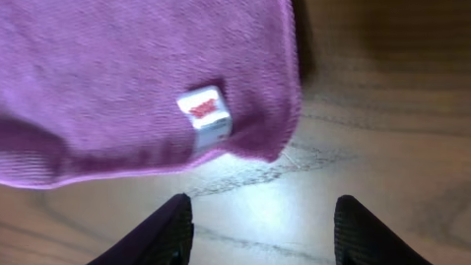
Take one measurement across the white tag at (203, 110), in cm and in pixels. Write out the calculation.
Actual size ~ 2.8 cm
Opposite edges: (197, 90), (215, 143)
Size in the image = sqrt((215 - 197)**2 + (143 - 90)**2) = 56 px
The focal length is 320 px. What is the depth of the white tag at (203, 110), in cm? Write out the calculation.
Distance from the camera = focal length * actual size / size in the image = 320 * 2.8 / 56 = 16.0 cm
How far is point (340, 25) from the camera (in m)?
0.14
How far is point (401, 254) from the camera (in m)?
0.06
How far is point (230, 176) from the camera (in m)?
0.17
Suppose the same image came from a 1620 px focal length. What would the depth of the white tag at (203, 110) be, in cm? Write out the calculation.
Distance from the camera = focal length * actual size / size in the image = 1620 * 2.8 / 56 = 81.0 cm
